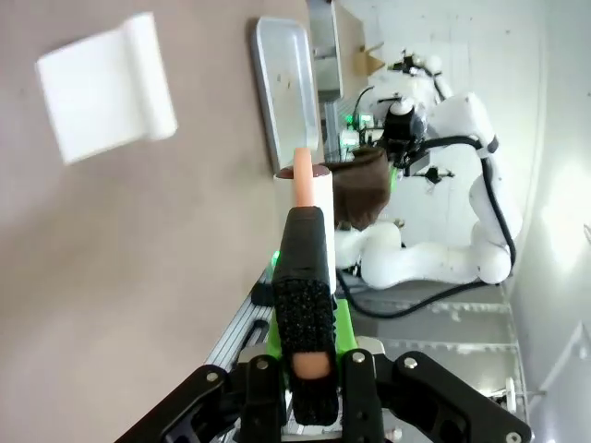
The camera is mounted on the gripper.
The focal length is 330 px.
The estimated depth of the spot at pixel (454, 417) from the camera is 7.8 centimeters.
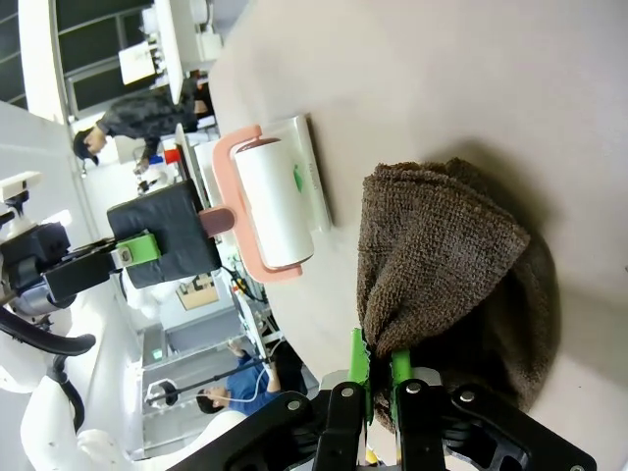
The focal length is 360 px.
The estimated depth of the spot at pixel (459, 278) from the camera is 12.1 centimeters.
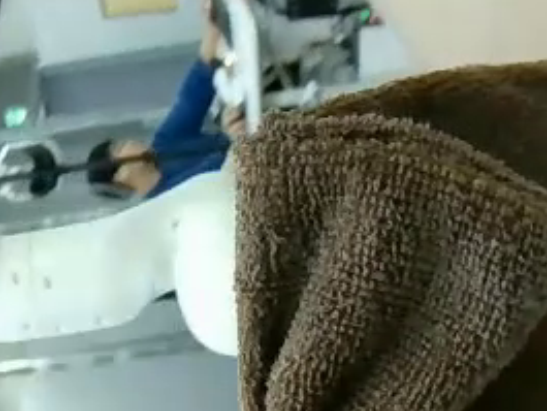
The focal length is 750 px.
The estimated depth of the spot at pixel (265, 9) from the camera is 221.3 centimeters.
